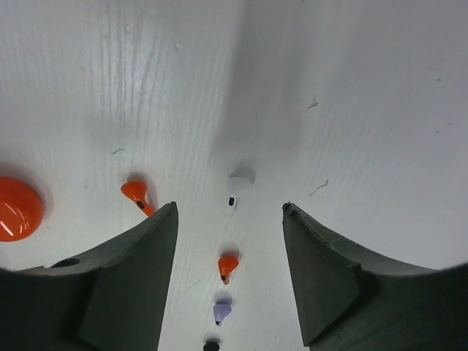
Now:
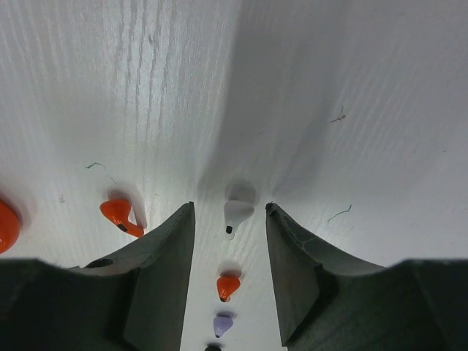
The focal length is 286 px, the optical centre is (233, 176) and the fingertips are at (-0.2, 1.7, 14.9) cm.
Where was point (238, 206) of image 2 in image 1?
[238, 182]
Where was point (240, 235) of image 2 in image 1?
[238, 212]
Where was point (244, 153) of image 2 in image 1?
[243, 136]
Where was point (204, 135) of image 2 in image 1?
[211, 122]
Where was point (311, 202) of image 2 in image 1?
[296, 178]
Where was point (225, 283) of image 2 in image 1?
[225, 262]
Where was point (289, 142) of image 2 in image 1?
[276, 126]
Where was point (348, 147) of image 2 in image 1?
[321, 128]
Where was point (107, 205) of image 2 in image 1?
[127, 187]
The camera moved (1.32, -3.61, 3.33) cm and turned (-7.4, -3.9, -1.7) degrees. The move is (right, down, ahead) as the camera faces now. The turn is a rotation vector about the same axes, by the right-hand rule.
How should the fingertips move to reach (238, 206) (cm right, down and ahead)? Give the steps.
Same point in image 1: (238, 182)
Lens distortion: small
Without the rotation = (238, 182) rotated by (7.4, 3.9, 1.7) degrees = (258, 145)
Disparity in y = 145 - 206 = -61 px
Pixels from centre = 145 - 176 = -31 px
Depth = (focal length × move down - pixels from centre × move ahead) / disparity = (286 × (-3.61) - (-31) × 3.33) / (-61) = (-1032.46 - (-103.23)) / (-61) = -929.23 / (-61) = 15.2 cm
Right of the camera = (x - centre x) × depth / focal length = (238 - 233) × 15.2 / 286 = 0.3 cm
Down from the camera = (y - centre y) × depth / focal length = (206 - 176) × 15.2 / 286 = 1.6 cm
From the fingertips = (right, down, depth) - fingertips = (0.3, 1.6, 15.2) - (-0.2, 1.7, 14.9) = (0.5, -0.1, 0.3) cm
Between the fingers? yes
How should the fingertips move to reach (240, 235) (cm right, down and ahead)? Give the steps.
Same point in image 1: (238, 212)
Lens distortion: small
Without the rotation = (238, 212) rotated by (7.4, 3.9, 1.7) degrees = (257, 175)
Disparity in y = 175 - 235 = -60 px
Pixels from centre = 175 - 176 = -1 px
Depth = (focal length × move down - pixels from centre × move ahead) / disparity = (286 × (-3.61) - (-1) × 3.33) / (-60) = (-1032.46 - (-3.33)) / (-60) = -1029.13 / (-60) = 17.2 cm
Right of the camera = (x - centre x) × depth / focal length = (240 - 233) × 17.2 / 286 = 0.4 cm
Down from the camera = (y - centre y) × depth / focal length = (235 - 176) × 17.2 / 286 = 3.5 cm
From the fingertips = (right, down, depth) - fingertips = (0.4, 3.5, 17.2) - (-0.2, 1.7, 14.9) = (0.6, 1.8, 2.3) cm
Between the fingers? no
